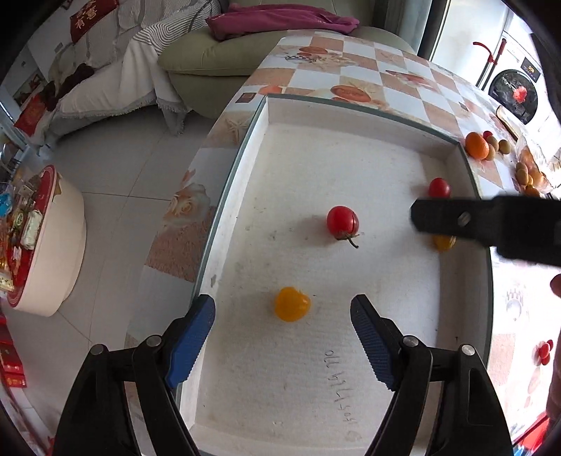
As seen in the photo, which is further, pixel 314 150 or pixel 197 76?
pixel 197 76

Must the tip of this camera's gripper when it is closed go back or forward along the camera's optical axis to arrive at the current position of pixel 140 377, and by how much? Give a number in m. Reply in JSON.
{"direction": "back", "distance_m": 0.081}

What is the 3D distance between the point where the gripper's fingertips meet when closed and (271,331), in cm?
2.7

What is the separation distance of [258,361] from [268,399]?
0.03 metres

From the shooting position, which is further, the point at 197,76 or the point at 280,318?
the point at 197,76

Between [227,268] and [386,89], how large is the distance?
1.053 feet

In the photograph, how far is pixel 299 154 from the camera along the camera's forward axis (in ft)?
0.60

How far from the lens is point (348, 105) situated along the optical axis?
16.9 centimetres

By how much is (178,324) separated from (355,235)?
0.13 m

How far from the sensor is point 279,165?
0.18 meters

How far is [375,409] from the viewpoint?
0.357ft

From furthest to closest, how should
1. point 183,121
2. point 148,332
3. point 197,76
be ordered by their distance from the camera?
point 183,121 > point 197,76 > point 148,332

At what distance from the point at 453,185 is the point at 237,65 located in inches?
29.67

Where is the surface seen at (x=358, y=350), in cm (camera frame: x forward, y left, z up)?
(12.5, -5.1, -7.5)

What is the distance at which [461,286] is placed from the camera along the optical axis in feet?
0.45

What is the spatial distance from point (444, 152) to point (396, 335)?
0.21 m

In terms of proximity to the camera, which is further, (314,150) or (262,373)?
(314,150)

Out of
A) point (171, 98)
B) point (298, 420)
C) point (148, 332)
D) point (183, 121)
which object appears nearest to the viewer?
point (298, 420)

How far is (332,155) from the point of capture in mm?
183

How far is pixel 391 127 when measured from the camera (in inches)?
6.85

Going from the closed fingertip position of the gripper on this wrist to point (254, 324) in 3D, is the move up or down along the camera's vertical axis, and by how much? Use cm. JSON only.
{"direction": "down", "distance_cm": 2.2}

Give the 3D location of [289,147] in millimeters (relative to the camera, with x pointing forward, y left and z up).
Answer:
(187, -7, 85)

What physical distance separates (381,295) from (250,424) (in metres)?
0.13

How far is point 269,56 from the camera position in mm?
278

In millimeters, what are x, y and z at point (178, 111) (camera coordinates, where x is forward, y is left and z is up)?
(864, 523, 650)

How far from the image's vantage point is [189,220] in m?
0.17

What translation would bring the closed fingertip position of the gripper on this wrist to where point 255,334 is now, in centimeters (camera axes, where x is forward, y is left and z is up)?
(0.3, 1.8, -2.8)
